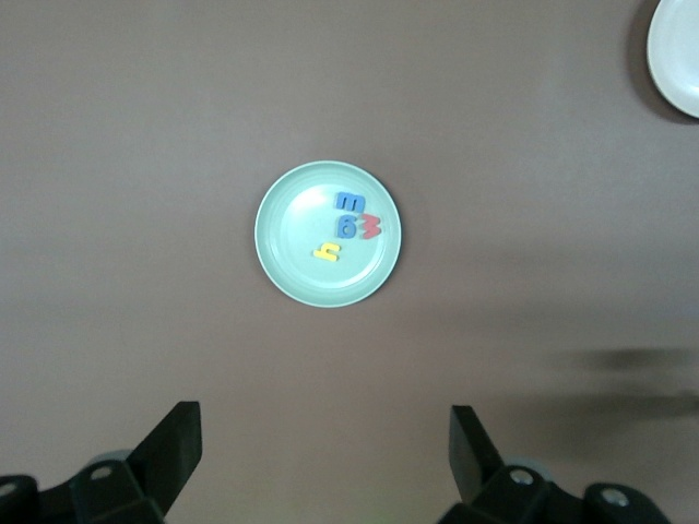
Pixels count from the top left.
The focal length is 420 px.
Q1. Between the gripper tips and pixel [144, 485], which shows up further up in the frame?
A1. the gripper tips

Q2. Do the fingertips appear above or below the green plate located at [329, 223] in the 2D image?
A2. below

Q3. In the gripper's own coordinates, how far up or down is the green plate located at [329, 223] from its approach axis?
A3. up 8.5 cm

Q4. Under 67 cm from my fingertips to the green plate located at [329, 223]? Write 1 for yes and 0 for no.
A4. 1

